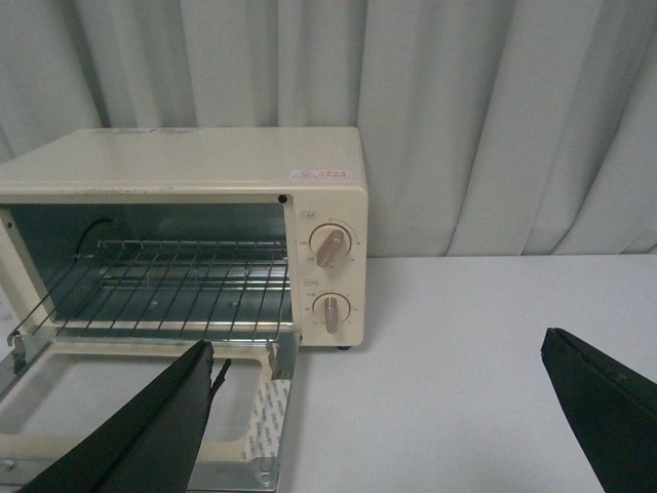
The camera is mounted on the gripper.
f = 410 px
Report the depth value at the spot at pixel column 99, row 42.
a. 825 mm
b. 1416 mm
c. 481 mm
c.
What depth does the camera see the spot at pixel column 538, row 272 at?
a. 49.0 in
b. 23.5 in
b.
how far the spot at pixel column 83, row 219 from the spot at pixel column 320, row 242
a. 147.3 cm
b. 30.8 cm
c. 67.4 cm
b.
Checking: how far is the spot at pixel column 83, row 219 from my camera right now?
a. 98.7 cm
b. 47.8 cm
b.
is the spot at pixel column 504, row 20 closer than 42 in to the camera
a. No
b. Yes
b.
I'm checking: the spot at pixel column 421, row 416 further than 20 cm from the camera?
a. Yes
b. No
a.
